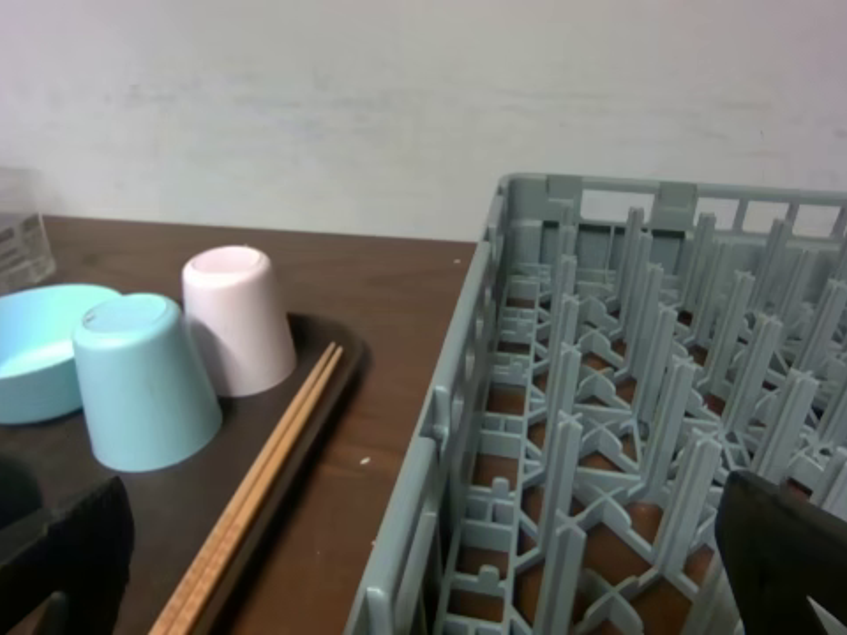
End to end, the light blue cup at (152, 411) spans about 10 centimeters.
